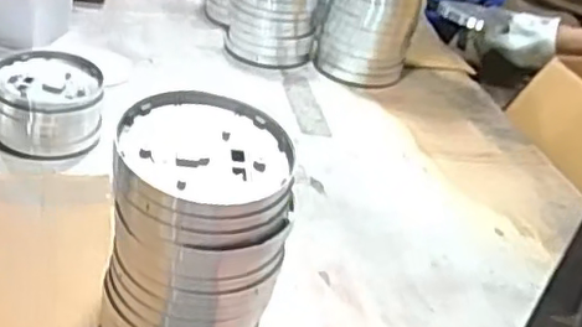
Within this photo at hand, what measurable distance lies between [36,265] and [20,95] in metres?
0.241

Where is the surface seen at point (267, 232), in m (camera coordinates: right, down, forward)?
(-0.019, 0.050, 0.550)

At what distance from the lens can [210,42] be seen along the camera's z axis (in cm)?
117.7

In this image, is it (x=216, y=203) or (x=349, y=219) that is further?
(x=349, y=219)

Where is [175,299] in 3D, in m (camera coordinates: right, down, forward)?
(-0.091, 0.108, 0.582)

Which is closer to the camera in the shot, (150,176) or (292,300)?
(150,176)

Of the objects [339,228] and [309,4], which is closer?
[339,228]

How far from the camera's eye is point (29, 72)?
0.871 m

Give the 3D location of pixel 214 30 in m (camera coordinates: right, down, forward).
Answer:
(-0.127, -0.217, 1.215)

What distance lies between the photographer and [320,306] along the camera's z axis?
73.0 cm

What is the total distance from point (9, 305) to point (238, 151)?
0.262m

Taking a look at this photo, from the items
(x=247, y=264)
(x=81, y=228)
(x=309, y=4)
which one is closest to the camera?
(x=247, y=264)

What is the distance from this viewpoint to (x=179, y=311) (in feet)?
1.920

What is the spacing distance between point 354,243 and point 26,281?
349mm

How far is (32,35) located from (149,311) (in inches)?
23.82

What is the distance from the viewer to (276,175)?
564 mm

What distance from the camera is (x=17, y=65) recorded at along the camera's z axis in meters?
0.874

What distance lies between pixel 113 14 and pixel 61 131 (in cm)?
41.9

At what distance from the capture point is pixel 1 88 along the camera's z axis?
824 millimetres

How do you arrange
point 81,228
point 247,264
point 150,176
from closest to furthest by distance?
point 150,176
point 247,264
point 81,228

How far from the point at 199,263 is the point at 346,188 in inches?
14.94

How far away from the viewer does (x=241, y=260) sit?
1.928ft

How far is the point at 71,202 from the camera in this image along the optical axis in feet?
2.487
